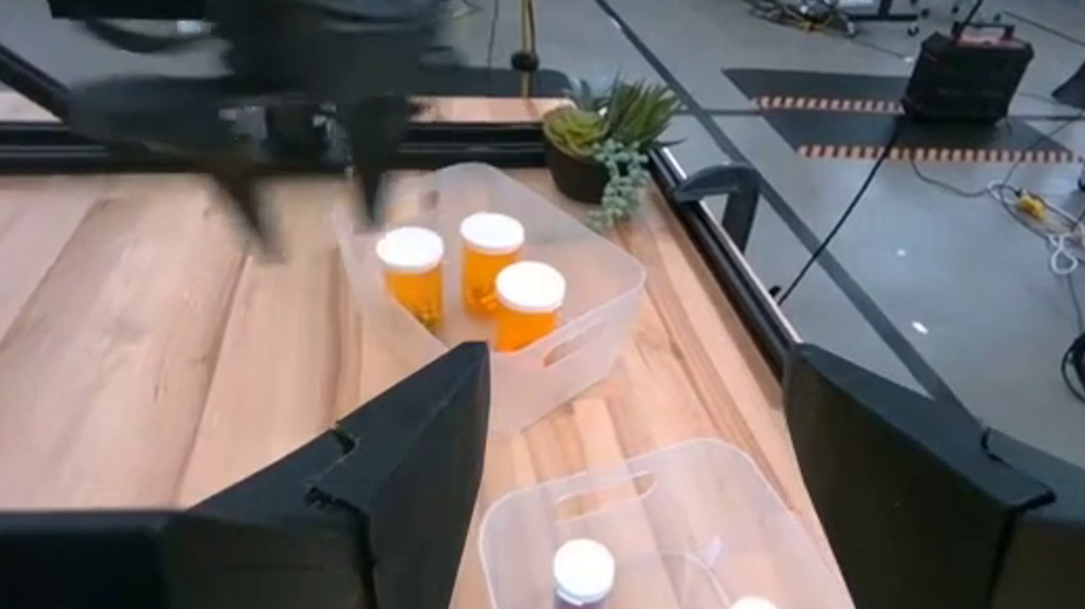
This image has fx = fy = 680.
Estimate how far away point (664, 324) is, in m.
0.54
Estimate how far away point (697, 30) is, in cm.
409.9
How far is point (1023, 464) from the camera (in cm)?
6.7
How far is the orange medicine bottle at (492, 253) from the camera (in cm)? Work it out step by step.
Actual size ≈ 7.6 cm
Edges: (492, 213), (492, 315)
Apparent size = 315 − 213 = 102 px
Distance from the camera = focal length × actual size ÷ apparent size = 680 × 7.6 ÷ 102 = 50.7 cm
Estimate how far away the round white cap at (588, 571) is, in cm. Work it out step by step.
Actual size ≈ 2.6 cm
Edges: (553, 571), (614, 571)
Apparent size = 614 − 553 = 61 px
Distance from the camera = focal length × actual size ÷ apparent size = 680 × 2.6 ÷ 61 = 29.0 cm
